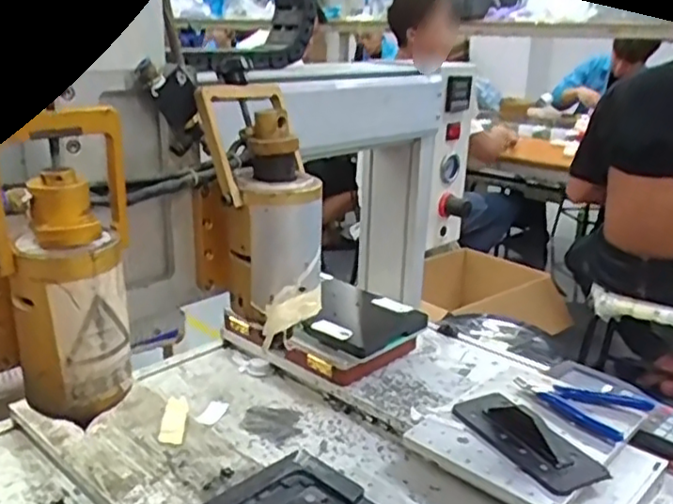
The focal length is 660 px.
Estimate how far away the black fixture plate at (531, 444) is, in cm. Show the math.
Opposite edges: (473, 398), (587, 486)
Real size ≈ 13.1 cm
Apparent size = √((587 - 473)² + (486 - 398)²) = 144 px
Depth = focal length × real size / apparent size = 660 × 13.1 / 144 = 60.0 cm
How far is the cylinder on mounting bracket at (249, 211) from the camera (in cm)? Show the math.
Opposite edges: (260, 83), (255, 322)
Real size ≈ 18.5 cm
Apparent size = √((260 - 255)² + (322 - 83)²) = 239 px
Depth = focal length × real size / apparent size = 660 × 18.5 / 239 = 51.1 cm
